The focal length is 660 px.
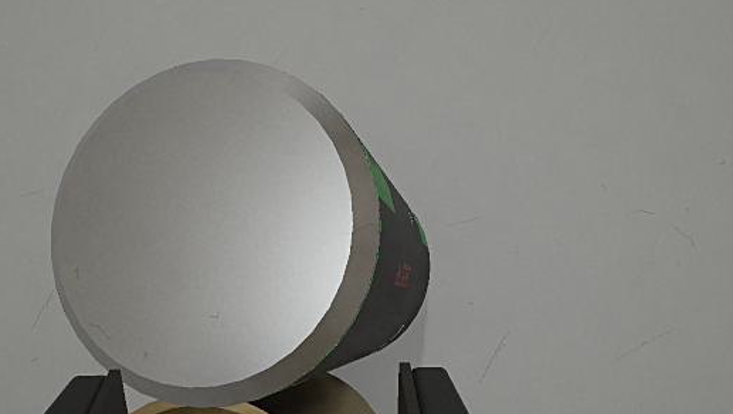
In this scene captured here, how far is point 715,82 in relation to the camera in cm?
22.6

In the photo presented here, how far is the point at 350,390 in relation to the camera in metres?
0.225

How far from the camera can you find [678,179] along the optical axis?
22.3cm

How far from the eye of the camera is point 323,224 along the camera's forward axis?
0.377ft

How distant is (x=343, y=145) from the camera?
0.118 meters

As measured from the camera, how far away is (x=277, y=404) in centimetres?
16.4

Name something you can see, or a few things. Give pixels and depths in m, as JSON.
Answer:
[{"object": "can", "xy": [231, 237], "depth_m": 0.118}]

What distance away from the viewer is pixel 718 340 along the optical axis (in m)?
0.213

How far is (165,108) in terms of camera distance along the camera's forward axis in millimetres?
124
